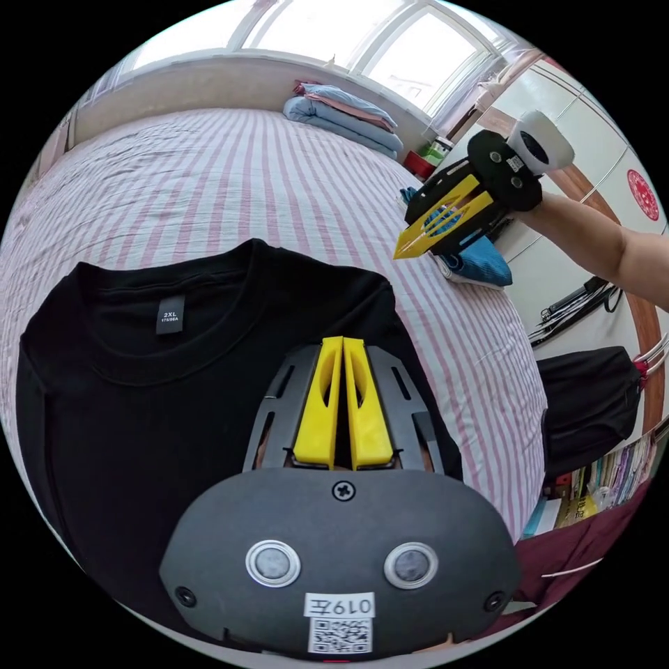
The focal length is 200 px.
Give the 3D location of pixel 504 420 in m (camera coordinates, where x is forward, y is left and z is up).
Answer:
(0.292, -0.342, -0.166)

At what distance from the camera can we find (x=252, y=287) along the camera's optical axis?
7.04 inches

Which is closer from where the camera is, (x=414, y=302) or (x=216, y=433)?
(x=216, y=433)

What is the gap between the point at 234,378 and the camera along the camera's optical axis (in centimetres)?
15.5

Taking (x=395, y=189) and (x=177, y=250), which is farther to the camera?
(x=395, y=189)

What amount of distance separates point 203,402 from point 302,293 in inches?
5.75

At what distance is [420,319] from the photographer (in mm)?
293

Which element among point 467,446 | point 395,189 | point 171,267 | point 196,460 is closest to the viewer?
point 196,460

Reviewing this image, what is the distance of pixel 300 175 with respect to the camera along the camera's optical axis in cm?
34.7

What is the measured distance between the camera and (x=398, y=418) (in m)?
0.073

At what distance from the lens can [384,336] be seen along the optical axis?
0.780 feet

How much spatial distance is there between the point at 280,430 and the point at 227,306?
0.155 meters

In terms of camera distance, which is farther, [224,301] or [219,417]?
[224,301]

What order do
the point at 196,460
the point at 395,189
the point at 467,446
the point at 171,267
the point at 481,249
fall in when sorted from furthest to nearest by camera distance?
the point at 395,189 → the point at 481,249 → the point at 467,446 → the point at 171,267 → the point at 196,460

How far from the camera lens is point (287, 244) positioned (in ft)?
0.817

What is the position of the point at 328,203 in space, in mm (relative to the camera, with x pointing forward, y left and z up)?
(331, 18, 267)

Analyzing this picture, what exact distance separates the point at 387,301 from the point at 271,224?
202 millimetres

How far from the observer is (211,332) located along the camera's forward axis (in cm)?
15.6

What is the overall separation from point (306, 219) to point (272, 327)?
0.693 feet

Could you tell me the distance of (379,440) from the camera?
0.066 meters

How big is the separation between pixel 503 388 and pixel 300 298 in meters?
0.449

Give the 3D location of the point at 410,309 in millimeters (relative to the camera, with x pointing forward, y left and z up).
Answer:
(293, -114, 46)

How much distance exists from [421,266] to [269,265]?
12.50 inches
